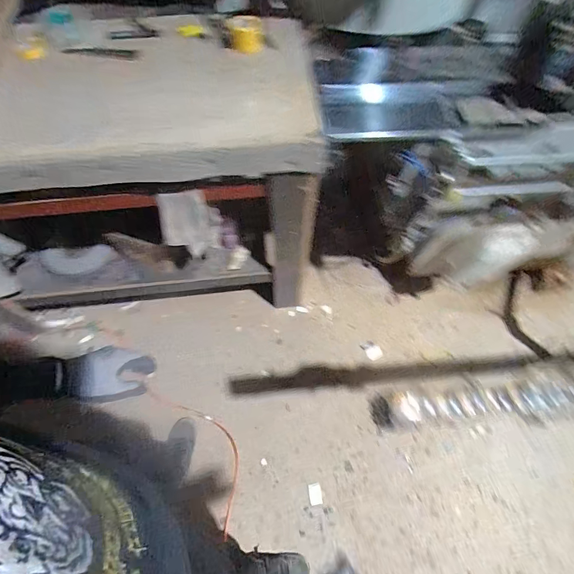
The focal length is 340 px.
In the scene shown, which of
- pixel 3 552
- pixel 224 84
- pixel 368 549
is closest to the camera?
pixel 3 552

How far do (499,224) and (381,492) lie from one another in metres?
1.04

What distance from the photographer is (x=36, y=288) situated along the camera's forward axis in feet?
4.00

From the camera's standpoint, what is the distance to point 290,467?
1.30 m

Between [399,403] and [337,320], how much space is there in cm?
102.2

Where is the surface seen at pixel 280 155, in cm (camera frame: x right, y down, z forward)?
(-1.4, -29.0, 75.4)

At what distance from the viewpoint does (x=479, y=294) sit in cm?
151.5

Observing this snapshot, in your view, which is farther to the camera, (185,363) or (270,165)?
(185,363)

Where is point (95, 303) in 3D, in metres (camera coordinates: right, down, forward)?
(-0.837, 0.073, 1.495)

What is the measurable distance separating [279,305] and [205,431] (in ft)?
1.97

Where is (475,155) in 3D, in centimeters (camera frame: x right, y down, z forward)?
(43.4, -30.3, 78.8)

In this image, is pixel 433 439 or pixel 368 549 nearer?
pixel 368 549

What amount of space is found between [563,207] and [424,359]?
2.474 feet

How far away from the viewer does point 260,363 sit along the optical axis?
1497 mm

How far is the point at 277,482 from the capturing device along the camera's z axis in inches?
50.47

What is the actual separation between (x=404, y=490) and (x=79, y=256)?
1.48 metres

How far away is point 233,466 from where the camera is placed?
1279 millimetres

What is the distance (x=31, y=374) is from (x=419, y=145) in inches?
33.74

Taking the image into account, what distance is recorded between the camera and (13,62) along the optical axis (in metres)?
0.80

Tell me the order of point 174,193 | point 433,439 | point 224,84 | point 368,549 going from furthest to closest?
point 433,439
point 368,549
point 174,193
point 224,84

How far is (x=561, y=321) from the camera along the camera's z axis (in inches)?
59.98

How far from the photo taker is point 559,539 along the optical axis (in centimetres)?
121.9

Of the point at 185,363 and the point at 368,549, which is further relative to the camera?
the point at 185,363
